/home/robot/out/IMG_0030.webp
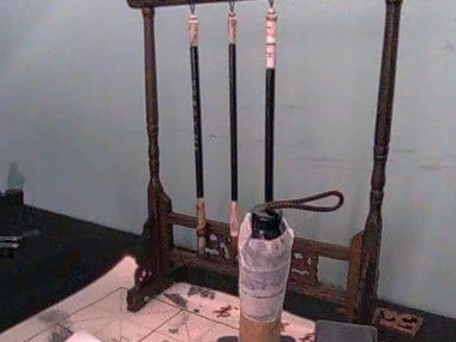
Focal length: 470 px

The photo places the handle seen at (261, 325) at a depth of 0.129 metres.
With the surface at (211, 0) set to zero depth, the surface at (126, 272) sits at 0.180 metres.
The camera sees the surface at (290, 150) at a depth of 0.583 metres.
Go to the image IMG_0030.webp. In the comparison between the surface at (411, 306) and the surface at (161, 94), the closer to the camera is the surface at (411, 306).
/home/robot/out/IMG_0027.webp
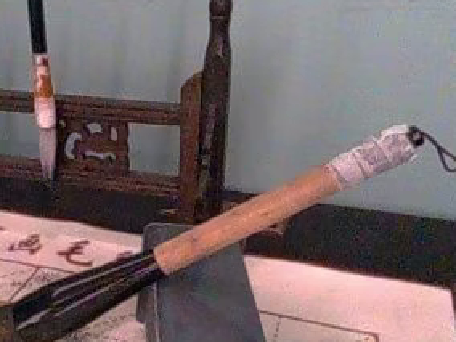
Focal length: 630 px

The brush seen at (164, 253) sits 0.260 metres from the camera.
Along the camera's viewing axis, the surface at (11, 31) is 0.489 metres out.
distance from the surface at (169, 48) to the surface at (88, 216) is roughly 0.137 metres
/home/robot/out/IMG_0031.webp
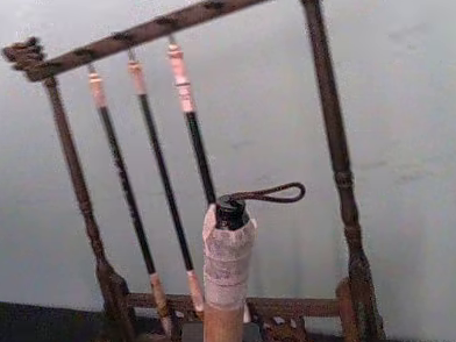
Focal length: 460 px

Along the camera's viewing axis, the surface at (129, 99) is 0.536 metres out.
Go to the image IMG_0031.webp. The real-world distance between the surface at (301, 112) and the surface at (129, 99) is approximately 0.210 metres.
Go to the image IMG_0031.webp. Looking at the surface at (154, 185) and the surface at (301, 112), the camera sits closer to the surface at (301, 112).
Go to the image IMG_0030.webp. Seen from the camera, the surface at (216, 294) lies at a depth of 0.569 metres.
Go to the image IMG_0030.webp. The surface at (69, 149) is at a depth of 0.828 metres.
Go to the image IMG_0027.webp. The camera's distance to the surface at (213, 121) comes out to 0.347 metres.
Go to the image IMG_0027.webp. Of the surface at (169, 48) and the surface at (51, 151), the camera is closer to the surface at (51, 151).
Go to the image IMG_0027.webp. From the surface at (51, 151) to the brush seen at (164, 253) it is 0.141 metres.
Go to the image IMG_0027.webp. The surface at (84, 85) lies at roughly 0.497 metres from the camera.
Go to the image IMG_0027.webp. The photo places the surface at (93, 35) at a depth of 0.477 metres.
